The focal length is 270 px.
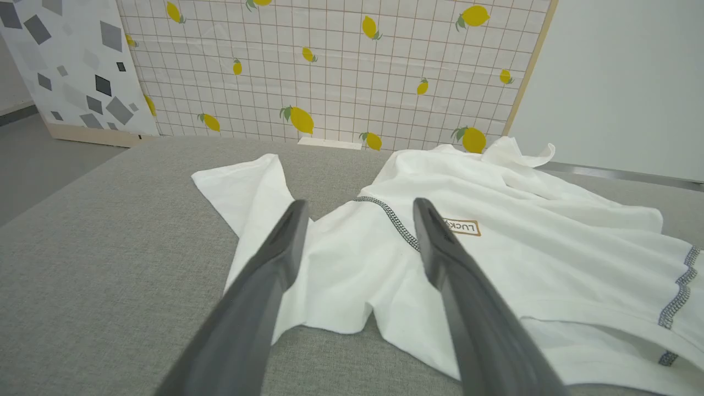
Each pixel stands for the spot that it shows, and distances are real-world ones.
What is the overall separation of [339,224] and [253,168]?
16.8 centimetres

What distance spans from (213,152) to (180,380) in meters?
0.41

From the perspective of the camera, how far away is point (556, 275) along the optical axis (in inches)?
9.18

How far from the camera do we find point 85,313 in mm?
189

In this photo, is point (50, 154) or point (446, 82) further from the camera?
point (50, 154)

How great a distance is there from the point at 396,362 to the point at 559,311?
0.457ft

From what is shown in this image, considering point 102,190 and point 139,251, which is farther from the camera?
point 102,190

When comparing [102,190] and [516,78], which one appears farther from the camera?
[516,78]

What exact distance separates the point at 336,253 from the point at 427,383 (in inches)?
4.27

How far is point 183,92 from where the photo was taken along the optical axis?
3.085 ft

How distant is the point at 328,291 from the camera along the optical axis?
0.687ft

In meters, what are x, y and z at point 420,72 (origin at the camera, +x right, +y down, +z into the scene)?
(0.215, -0.352, 0.816)

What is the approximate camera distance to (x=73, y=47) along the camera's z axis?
34.32 inches

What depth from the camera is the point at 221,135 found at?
1.02 m

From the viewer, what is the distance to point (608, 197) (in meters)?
0.36

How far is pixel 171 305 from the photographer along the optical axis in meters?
0.20

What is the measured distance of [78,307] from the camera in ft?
0.63

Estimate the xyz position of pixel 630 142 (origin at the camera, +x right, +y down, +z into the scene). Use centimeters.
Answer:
(110.8, -17.9, 101.0)

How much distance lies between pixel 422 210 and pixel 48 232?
363 mm

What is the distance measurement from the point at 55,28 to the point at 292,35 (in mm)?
825

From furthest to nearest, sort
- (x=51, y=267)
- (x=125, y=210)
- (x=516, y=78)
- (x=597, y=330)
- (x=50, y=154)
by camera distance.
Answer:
(x=50, y=154) → (x=516, y=78) → (x=125, y=210) → (x=51, y=267) → (x=597, y=330)

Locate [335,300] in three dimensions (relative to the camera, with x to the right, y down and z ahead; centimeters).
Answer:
(-1.1, 8.6, 20.6)

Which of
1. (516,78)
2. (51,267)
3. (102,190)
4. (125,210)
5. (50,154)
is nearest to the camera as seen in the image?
(51,267)
